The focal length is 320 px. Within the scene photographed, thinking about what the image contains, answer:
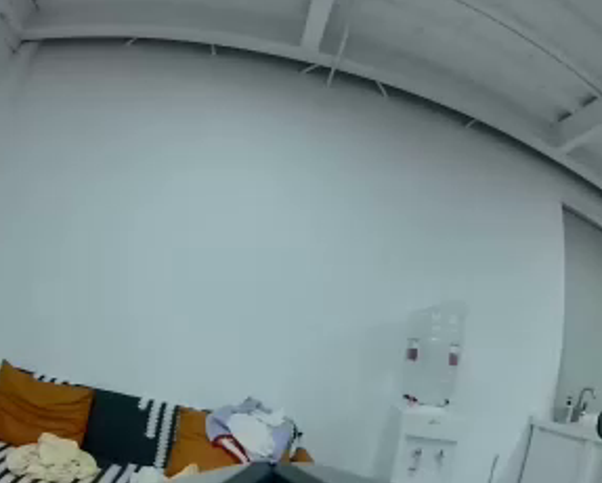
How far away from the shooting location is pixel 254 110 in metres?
1.865

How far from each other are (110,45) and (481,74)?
2.466 m

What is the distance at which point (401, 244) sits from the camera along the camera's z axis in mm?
1809

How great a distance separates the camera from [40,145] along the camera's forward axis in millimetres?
1550

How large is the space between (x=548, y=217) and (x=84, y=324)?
3.152 metres

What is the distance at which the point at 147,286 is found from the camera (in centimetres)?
146.1

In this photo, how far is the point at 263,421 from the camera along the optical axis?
1.235 meters

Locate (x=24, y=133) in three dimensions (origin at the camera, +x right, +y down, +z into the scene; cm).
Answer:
(-166.0, -75.6, 155.1)

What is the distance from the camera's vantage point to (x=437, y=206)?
1.935 metres

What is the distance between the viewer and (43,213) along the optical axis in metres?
1.448

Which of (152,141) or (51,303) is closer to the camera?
(51,303)

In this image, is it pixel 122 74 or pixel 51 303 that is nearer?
pixel 51 303

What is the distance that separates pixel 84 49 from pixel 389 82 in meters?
2.014

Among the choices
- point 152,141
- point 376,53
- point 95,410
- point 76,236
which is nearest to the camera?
point 95,410

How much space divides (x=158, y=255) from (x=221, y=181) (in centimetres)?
51.5

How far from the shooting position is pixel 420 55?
1.968 metres

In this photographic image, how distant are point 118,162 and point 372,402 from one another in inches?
75.27

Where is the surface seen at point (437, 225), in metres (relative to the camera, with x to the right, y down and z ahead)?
(0.827, -0.113, 1.898)

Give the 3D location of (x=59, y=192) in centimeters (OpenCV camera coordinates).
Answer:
(-131.5, -32.9, 149.9)

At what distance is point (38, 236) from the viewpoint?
1409 mm

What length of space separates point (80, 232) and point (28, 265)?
13.95 inches

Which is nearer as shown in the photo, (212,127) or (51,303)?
(51,303)

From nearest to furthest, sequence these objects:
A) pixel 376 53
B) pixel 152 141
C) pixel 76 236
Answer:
pixel 76 236, pixel 152 141, pixel 376 53
